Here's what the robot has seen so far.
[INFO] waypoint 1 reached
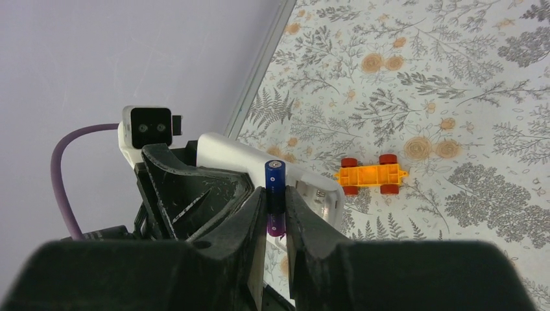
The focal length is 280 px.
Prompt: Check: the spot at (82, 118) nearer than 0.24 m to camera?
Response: No.

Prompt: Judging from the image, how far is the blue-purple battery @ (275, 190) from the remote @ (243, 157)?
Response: ~0.059 m.

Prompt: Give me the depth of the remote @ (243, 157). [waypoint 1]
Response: ~0.190 m.

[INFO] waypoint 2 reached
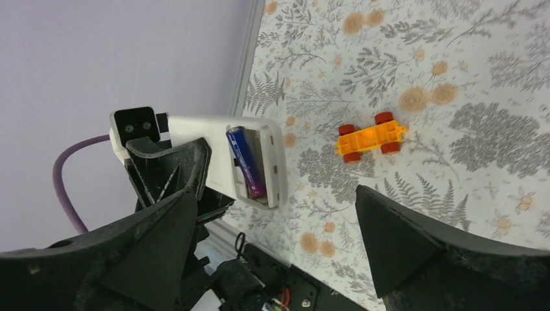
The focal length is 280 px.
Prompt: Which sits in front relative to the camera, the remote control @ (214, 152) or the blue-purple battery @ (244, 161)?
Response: The blue-purple battery.

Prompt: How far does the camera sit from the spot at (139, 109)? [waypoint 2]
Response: ~0.296 m.

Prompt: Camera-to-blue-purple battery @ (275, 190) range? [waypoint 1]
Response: ~0.137 m.

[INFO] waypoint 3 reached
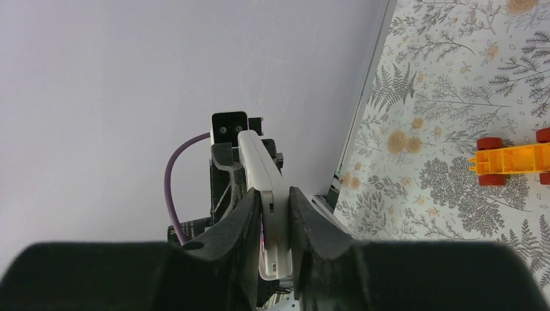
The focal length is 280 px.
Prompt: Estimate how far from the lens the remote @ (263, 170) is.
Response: ~0.145 m.

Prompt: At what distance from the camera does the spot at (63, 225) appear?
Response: ~0.599 m.

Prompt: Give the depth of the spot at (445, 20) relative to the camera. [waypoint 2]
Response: ~0.396 m.

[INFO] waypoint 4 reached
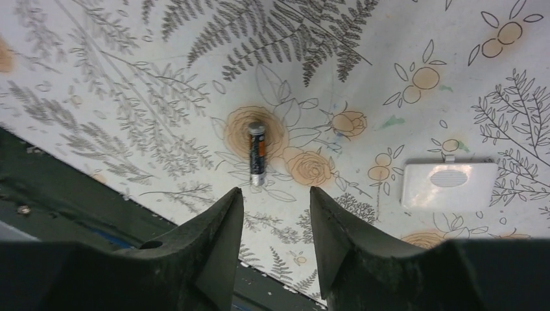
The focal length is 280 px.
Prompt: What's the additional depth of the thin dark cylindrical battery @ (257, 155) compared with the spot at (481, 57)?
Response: ~0.042 m.

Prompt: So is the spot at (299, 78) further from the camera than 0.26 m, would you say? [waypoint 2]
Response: Yes.

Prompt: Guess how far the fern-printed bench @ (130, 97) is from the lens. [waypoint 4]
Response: ~0.175 m.

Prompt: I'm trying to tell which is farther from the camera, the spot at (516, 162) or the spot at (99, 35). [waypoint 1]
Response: The spot at (99, 35).

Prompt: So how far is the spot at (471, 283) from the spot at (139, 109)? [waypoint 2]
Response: ~0.312 m.

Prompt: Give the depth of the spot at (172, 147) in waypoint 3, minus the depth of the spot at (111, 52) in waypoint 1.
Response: 0.110 m.

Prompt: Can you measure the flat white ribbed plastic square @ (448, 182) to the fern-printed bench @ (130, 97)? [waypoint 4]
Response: ~0.200 m.

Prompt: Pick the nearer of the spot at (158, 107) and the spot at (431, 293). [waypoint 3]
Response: The spot at (431, 293).

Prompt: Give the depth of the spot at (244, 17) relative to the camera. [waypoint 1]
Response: ~0.682 m.

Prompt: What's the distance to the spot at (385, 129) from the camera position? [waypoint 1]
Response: ~0.472 m.

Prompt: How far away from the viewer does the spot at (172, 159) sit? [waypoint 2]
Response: ~0.219 m.

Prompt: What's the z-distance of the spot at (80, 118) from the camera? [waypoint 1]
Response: ~0.507 m.

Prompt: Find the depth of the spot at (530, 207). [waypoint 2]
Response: ~0.326 m.

